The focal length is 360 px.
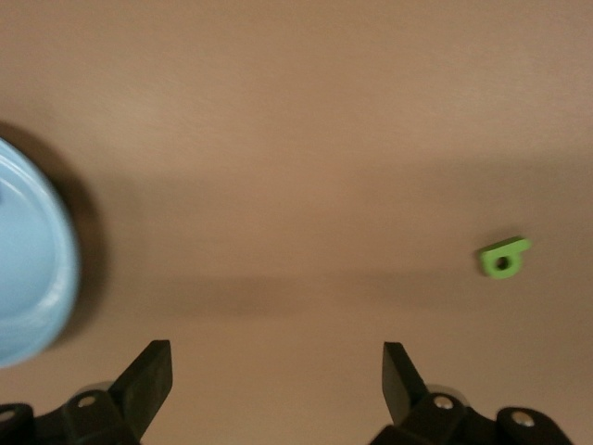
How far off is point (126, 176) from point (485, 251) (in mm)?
270

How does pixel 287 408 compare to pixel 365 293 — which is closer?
pixel 365 293

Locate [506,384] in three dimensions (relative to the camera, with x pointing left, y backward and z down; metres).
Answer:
(-0.165, -0.284, 0.126)

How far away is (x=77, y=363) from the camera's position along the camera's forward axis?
0.31 metres

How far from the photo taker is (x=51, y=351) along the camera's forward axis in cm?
30.8

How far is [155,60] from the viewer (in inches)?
9.85

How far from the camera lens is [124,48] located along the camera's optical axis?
250 millimetres

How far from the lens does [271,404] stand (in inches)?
11.96

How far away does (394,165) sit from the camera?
0.25 meters

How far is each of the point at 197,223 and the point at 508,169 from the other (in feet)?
0.74

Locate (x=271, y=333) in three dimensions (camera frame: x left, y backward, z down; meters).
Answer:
(0.023, -0.289, 0.086)

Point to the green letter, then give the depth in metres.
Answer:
[504, 258], 0.259 metres

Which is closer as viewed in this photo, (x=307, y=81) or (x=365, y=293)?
(x=307, y=81)

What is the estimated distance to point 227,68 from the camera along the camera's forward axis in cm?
24.8

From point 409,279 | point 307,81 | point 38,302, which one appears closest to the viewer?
point 307,81

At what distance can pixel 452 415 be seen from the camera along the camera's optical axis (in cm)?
9.8

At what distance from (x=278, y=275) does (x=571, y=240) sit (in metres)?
0.21

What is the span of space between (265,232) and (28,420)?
0.610 feet
